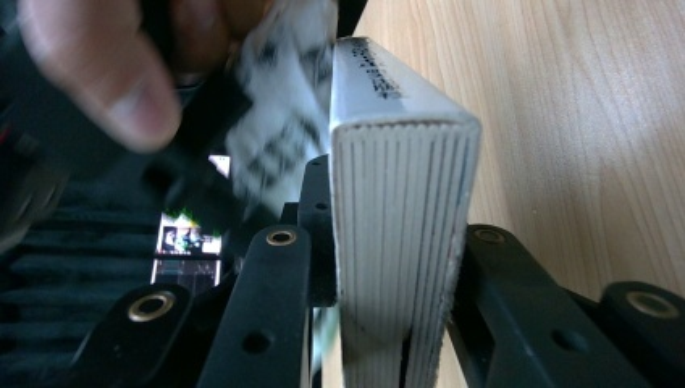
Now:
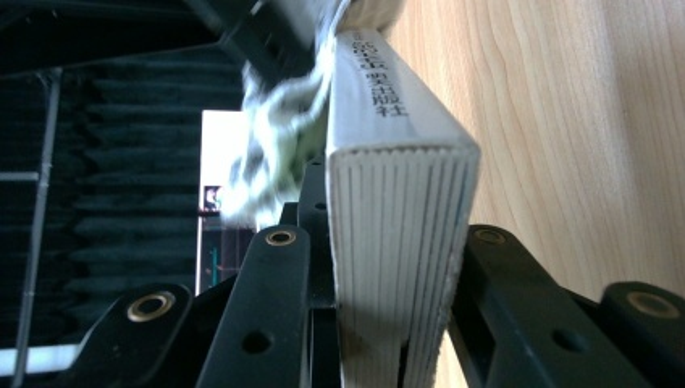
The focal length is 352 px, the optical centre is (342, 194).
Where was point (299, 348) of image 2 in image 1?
on the gripper
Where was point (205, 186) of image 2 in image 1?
[165, 227]
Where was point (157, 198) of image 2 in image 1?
[111, 236]
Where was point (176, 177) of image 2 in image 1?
[135, 215]
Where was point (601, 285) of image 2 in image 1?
hidden
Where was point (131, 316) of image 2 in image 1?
on the gripper
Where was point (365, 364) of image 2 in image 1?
moved
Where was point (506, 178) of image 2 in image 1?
hidden
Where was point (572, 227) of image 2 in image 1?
hidden
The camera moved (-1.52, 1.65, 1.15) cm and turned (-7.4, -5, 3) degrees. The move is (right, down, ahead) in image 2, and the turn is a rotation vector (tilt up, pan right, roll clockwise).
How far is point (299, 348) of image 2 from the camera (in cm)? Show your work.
Same point in image 1: it moves with the camera, so can't triangulate
Depth by eye ≈ 5.0 cm
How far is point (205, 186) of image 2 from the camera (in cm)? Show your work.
Same point in image 1: (165, 227)
Lens distortion: small
Corrected for the turn = (165, 227) rotated by (7.4, 5, -3) degrees = (203, 189)
Disparity in y = 189 - 186 = 3 px, too small to triangulate
Depth by eye ≈ 198.2 cm
